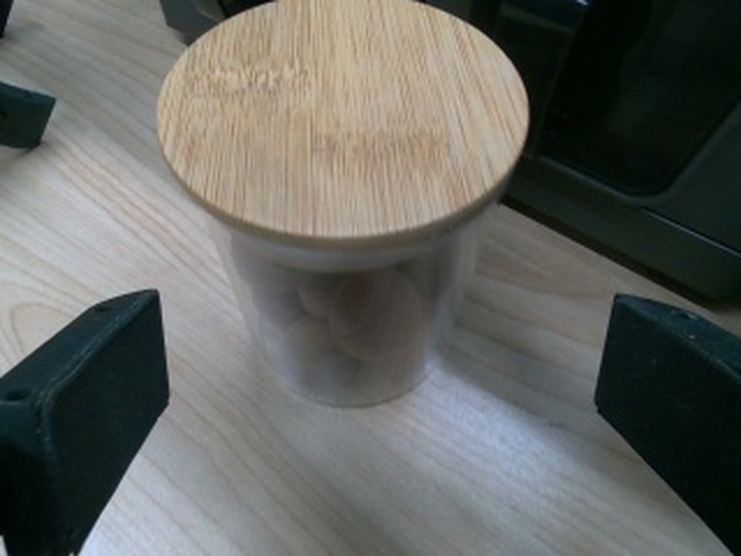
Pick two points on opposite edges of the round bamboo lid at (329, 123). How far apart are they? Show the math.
Actual size ≈ 6.3 cm
Edges: (158, 123), (526, 123)
Size in the image = 526 - 158 = 368 px
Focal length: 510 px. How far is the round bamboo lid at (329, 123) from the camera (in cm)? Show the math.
Distance from the camera = focal length * actual size / size in the image = 510 * 6.3 / 368 = 8.7 cm
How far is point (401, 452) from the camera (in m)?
0.136
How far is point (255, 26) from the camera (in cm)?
10.3
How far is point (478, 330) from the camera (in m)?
0.155
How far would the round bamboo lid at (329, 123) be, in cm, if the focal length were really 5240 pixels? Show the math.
Distance from the camera = focal length * actual size / size in the image = 5240 * 6.3 / 368 = 89.7 cm
